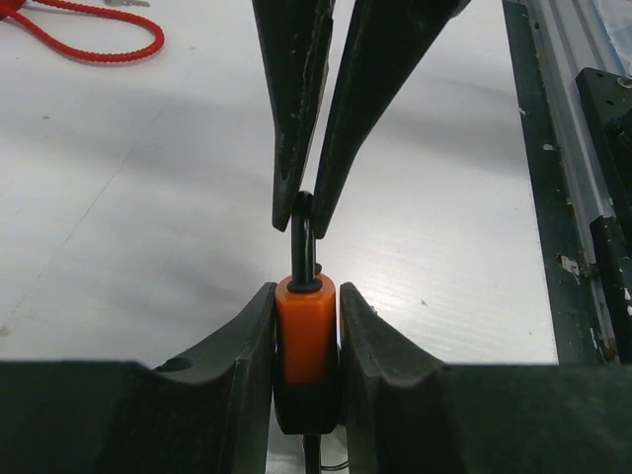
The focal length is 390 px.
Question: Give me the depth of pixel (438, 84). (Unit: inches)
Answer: 11.7 inches

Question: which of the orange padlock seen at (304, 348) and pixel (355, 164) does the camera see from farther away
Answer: pixel (355, 164)

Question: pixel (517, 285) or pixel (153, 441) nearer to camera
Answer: pixel (153, 441)

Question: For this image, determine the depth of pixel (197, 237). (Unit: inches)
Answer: 7.4 inches

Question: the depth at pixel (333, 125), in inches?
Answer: 3.8 inches

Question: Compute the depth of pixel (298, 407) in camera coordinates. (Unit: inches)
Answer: 4.5 inches

